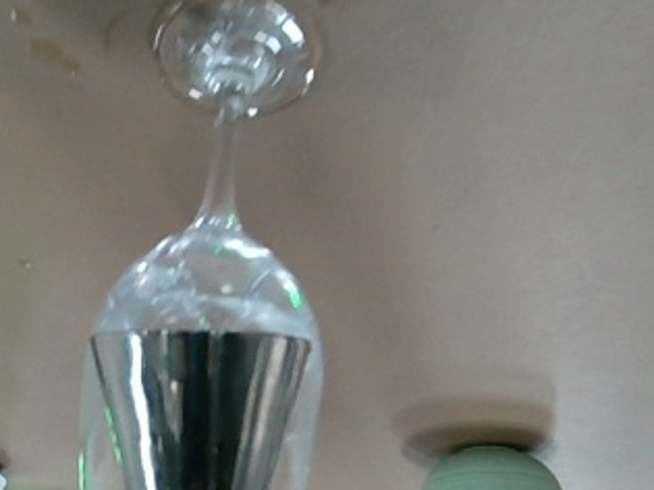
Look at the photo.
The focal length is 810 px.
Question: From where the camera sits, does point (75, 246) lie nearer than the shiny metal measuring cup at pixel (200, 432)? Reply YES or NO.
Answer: NO.

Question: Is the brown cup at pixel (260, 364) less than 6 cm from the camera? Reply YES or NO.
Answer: I don't see any brown cup in this image.

